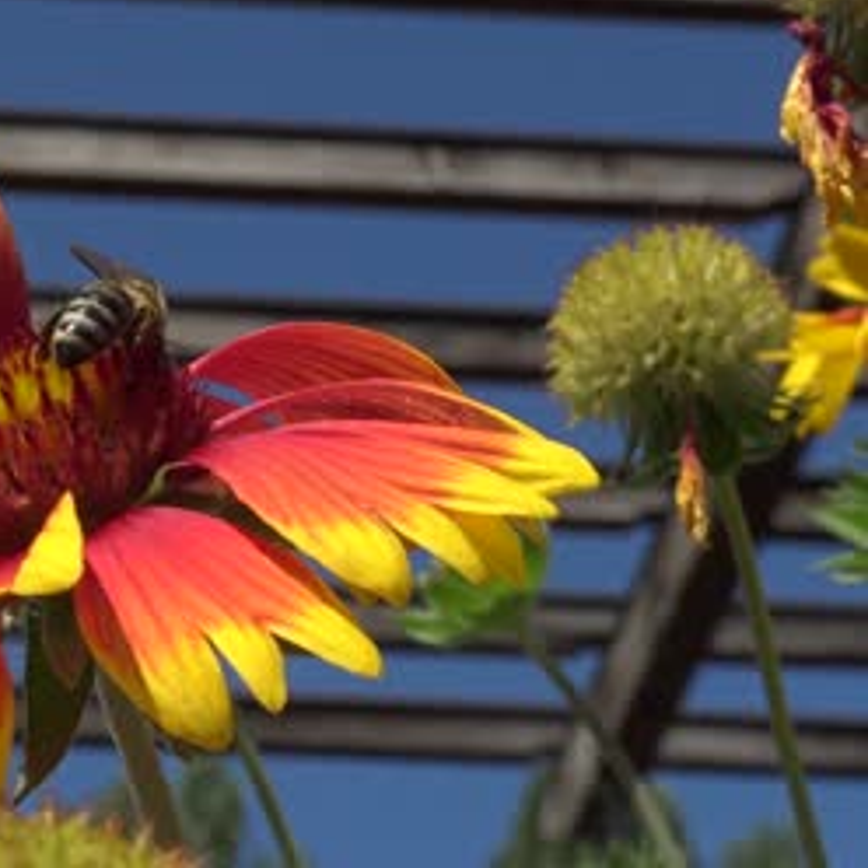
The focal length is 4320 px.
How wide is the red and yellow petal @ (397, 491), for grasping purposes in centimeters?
Approx. 1.5cm
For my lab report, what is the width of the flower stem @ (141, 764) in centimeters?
Approx. 0.3cm
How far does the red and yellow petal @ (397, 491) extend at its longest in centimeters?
Approx. 3.2cm
